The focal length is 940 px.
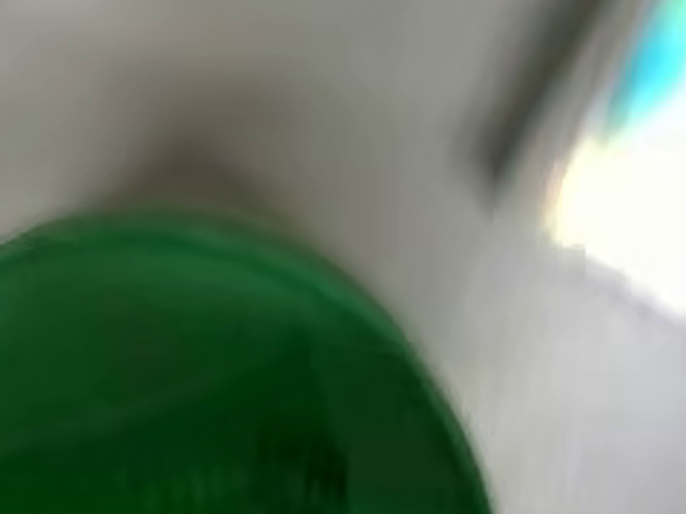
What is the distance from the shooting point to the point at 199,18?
158 millimetres

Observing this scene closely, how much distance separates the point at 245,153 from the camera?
0.162 meters

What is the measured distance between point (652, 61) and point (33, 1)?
0.095 m

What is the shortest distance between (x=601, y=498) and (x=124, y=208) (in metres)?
0.098

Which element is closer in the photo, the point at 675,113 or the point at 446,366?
the point at 675,113

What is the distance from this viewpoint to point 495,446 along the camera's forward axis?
0.172 metres

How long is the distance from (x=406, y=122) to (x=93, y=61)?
54 millimetres

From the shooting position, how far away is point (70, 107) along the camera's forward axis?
0.517ft

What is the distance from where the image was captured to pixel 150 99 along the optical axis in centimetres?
15.9

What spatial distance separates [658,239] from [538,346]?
0.034 m

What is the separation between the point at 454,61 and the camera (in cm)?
16.3

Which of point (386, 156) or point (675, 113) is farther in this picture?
point (386, 156)

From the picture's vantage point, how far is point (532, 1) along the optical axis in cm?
16.3

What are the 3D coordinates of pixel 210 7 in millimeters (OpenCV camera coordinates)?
(-23, -42, 158)

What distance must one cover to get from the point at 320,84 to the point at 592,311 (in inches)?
2.38

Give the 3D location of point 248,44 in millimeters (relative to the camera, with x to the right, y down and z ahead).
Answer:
(-16, -36, 159)

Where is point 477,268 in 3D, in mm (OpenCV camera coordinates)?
(22, 2, 169)

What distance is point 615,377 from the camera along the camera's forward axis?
173 millimetres

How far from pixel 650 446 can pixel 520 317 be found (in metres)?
0.032

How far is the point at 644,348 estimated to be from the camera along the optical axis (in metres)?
0.173
